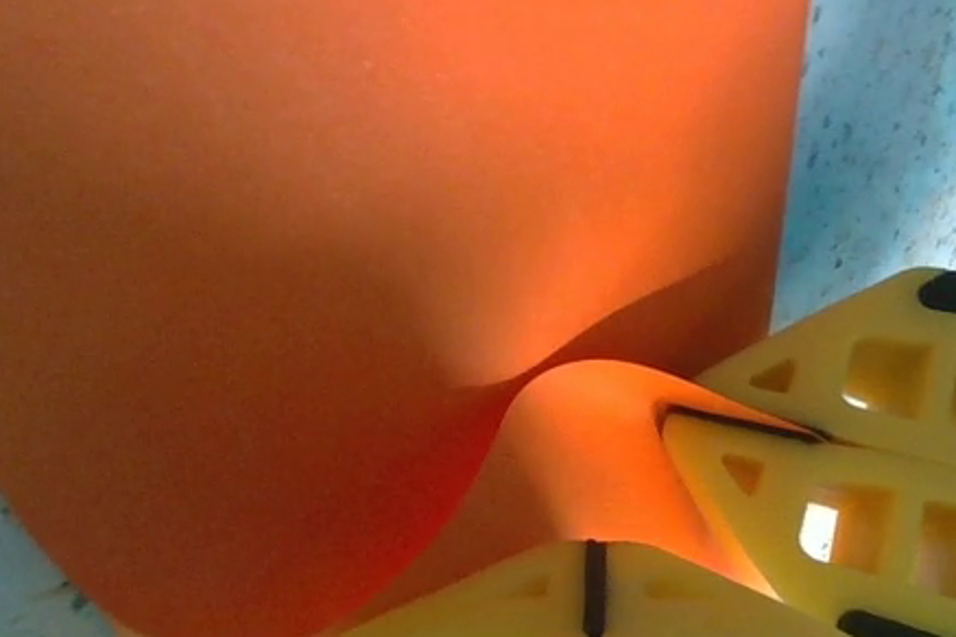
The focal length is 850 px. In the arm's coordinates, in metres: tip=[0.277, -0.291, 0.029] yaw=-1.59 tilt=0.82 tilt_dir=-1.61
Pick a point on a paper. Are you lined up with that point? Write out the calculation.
Paper: pixel (367, 149)
Going straight down, the gripper lands at: (499, 517)
Error right in the image ~ -0.010 m
Error up in the image ~ 0.049 m
Image right, in the arm's axes = (cos(yaw), sin(yaw)) = (cos(-1.59), sin(-1.59)) = (-0.019, -1.000)
Image up, in the arm's axes = (-sin(yaw), cos(yaw)) = (1.000, -0.019)
Move = error right * image right + error up * image up = -0.010 * (-0.019, -1.000) + 0.049 * (1.000, -0.019) = (0.049, 0.009) m
Goal = tip + move = (0.277, -0.291) + (0.049, 0.009) = (0.326, -0.282) m
Length of the move = sqrt(0.049**2 + 0.009**2) = 0.050 m
Lined up (within 0.02 m)? 0.050 >= 0.02, so no
